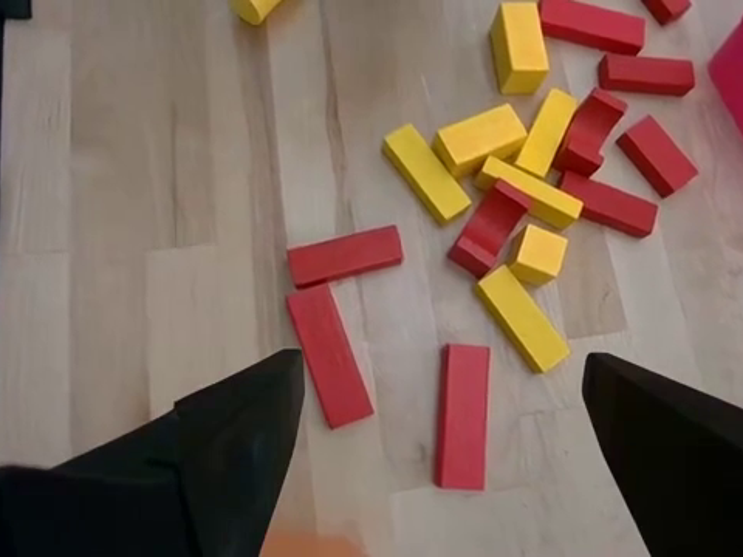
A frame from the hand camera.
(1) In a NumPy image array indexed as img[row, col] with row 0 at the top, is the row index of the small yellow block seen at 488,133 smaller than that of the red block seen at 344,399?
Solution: yes
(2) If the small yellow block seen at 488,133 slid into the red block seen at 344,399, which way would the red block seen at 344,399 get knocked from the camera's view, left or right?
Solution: left
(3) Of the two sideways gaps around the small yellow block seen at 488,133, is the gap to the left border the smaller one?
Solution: no
